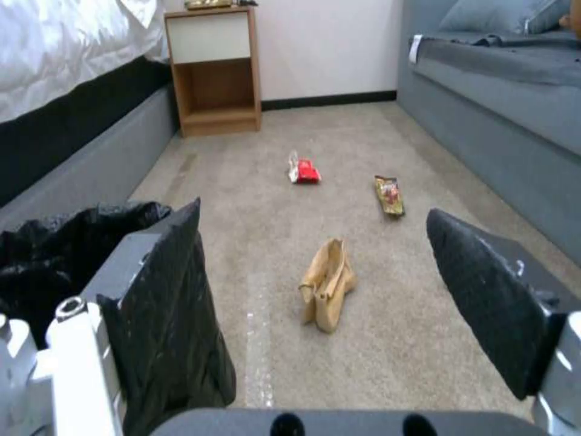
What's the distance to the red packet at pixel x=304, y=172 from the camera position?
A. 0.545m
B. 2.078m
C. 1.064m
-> C
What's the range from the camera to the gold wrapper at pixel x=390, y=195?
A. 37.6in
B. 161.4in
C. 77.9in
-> A
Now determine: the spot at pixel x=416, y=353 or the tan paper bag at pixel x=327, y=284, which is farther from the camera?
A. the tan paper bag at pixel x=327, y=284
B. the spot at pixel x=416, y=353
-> A
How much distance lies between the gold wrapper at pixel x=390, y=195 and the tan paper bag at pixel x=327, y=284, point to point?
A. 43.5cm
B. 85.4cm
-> A
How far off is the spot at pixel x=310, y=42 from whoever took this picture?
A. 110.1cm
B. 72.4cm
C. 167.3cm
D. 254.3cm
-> C
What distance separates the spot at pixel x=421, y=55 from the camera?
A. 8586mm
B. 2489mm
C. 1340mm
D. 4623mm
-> C
